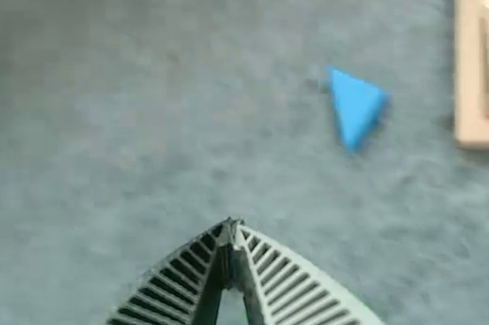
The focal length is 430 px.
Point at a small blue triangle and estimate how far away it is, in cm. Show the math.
Pixel: (357, 105)
Opposite edges: (335, 110), (386, 97)
Apparent size = sqrt((386 - 335)^2 + (110 - 97)^2) = 53 px
Actual size ≈ 2.4 cm
Distance = focal length * actual size / apparent size = 430 * 2.4 / 53 = 19.5 cm
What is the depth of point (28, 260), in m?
0.292
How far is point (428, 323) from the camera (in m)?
0.171
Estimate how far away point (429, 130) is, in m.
0.194
